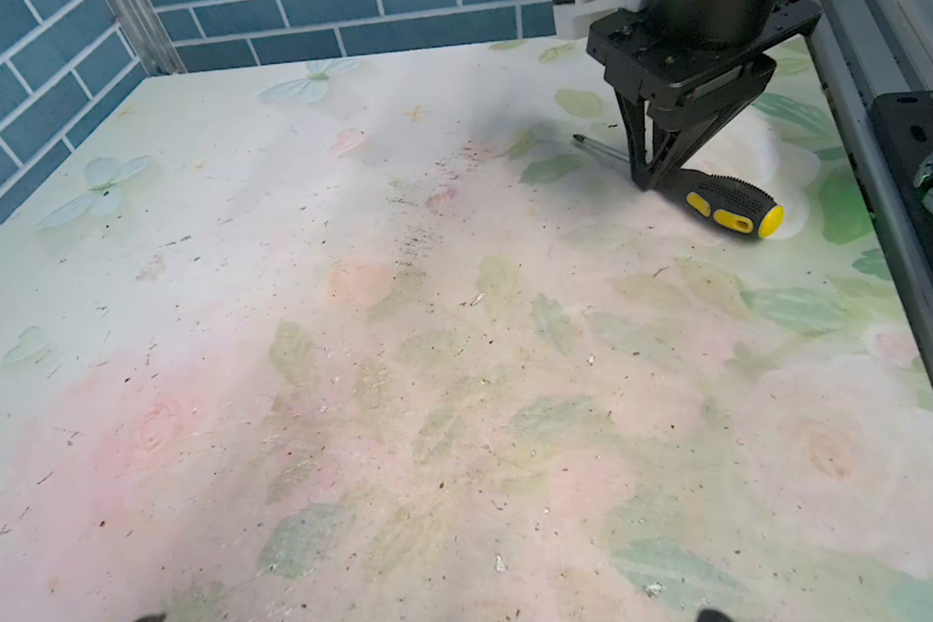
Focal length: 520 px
### For alignment with the screwdriver located at (733,201), would you move the gripper left or right?
right

### fingertips to the screwdriver located at (733,201), forward component along the gripper's axis only?
24.2 centimeters

